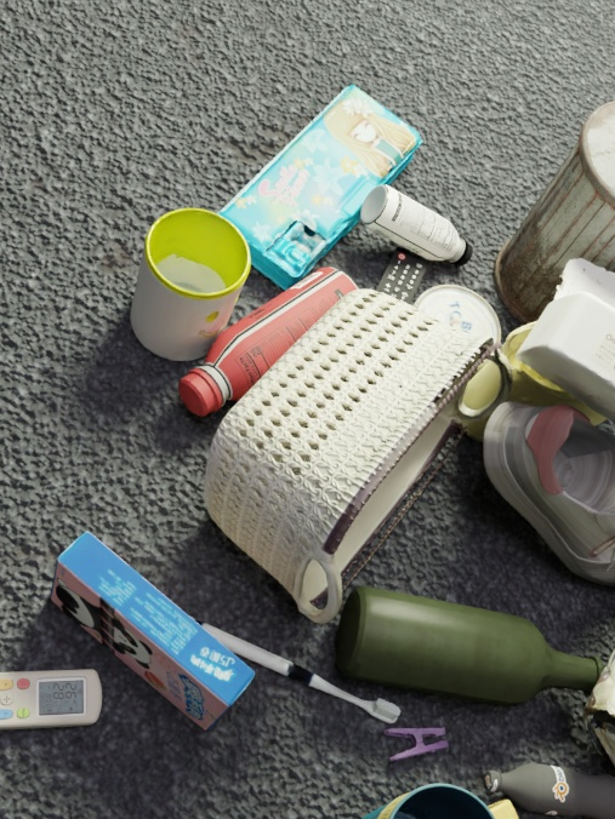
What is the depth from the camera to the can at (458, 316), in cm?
99.9
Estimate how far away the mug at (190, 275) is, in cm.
90.0
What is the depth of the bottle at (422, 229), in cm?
102.7
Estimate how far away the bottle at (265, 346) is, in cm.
92.6
